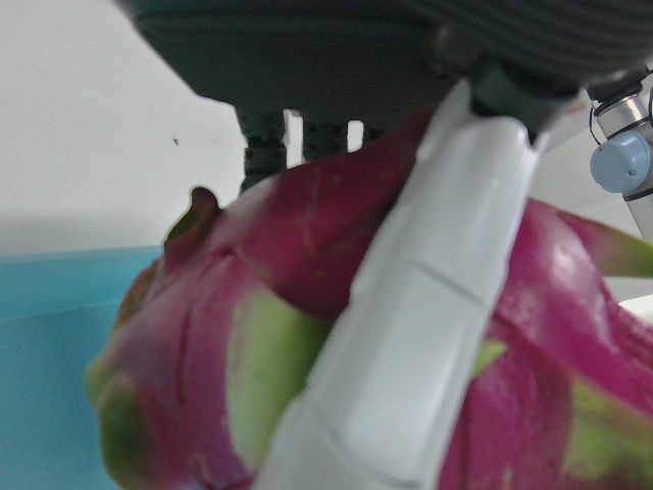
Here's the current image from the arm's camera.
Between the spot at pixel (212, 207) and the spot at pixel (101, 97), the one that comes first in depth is the spot at pixel (212, 207).
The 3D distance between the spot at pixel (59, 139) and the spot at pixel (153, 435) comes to 35.1 centimetres.
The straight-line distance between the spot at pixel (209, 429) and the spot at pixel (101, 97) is 41.1 centimetres.
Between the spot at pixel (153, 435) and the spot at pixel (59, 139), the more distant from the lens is the spot at pixel (59, 139).
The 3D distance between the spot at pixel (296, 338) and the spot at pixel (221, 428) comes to 1.8 centimetres.
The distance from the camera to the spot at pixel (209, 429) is 7.5 centimetres.
